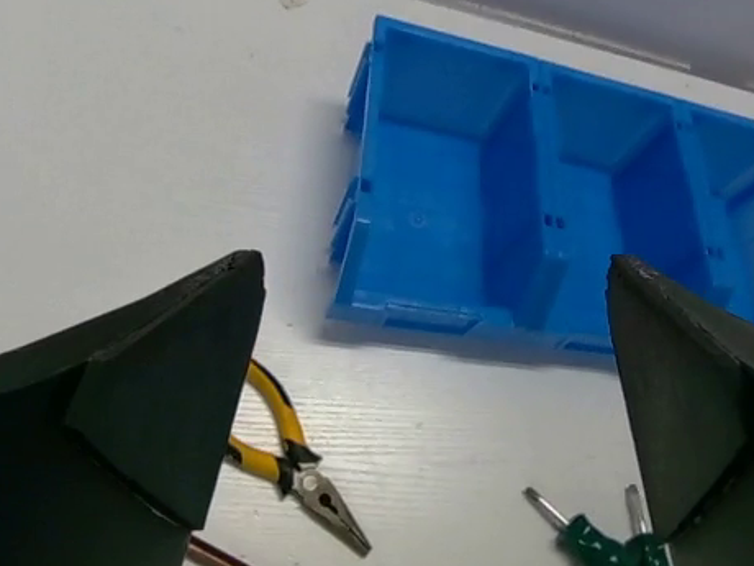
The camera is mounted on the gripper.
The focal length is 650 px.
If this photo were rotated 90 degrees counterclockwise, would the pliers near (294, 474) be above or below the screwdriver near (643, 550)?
below

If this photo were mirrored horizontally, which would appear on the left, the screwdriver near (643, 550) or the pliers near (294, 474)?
the screwdriver

